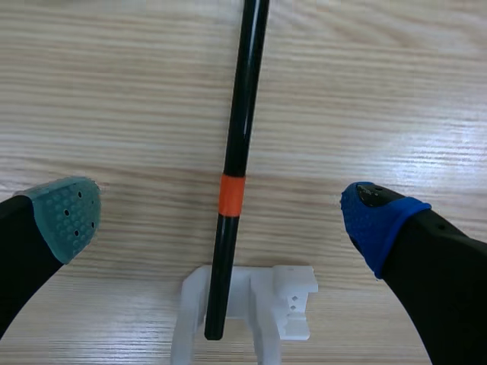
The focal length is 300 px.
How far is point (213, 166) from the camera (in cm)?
18.1
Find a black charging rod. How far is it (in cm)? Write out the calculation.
Position in the image: (237, 137)
Opposite edges: (223, 168), (245, 171)
Span in the image = √((245 - 223)² + (171 - 168)²) = 22 px
Actual span ≈ 1.1 cm
Depth = focal length · actual span / span in the image = 300 · 1.1 / 22 = 15.0 cm
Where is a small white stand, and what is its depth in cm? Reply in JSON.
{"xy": [288, 303], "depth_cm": 18.6}
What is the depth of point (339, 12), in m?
0.155
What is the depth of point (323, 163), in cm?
18.4
